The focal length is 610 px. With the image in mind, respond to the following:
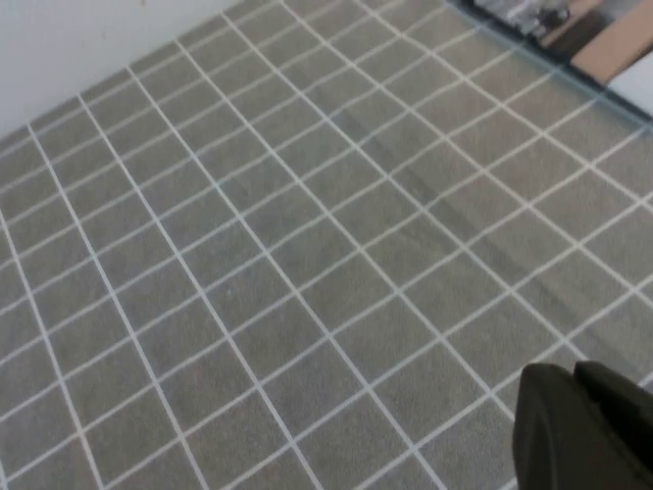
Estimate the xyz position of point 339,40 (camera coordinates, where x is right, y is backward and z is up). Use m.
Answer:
(0.014, -0.547, 0.188)

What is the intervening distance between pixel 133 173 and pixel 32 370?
17.5cm

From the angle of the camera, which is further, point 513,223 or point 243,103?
point 243,103

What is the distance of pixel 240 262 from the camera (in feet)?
1.393

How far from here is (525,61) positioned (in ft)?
1.583

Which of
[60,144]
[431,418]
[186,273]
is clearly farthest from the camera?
[60,144]

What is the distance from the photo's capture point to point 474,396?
0.337 metres

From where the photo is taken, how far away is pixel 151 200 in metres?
0.480

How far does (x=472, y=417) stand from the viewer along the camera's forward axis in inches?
13.04

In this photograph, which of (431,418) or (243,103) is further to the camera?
(243,103)

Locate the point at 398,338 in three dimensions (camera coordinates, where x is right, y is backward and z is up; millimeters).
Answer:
(45, -367, -51)

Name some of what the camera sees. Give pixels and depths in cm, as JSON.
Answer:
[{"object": "book", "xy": [601, 40], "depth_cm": 47.9}]

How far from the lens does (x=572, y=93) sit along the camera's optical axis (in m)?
0.453

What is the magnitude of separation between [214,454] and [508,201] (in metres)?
0.244

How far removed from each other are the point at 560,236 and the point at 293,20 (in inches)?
13.09

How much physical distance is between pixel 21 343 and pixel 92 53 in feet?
0.921

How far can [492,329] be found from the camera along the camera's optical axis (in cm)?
35.9

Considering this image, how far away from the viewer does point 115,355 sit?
0.400 meters
